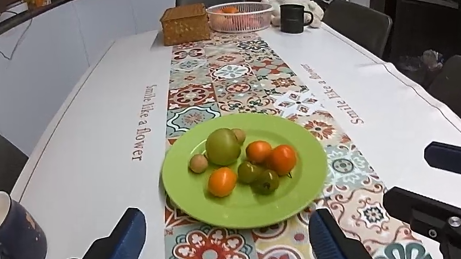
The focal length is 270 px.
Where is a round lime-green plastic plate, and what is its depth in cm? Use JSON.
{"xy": [243, 209], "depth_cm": 30.4}
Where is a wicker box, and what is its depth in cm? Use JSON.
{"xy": [182, 23], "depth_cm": 83.3}
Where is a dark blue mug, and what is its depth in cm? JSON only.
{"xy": [12, 241], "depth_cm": 21.9}
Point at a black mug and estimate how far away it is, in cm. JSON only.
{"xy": [290, 13], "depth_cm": 84.3}
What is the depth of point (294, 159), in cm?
33.7
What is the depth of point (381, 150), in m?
0.377
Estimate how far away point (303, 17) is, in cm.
85.6
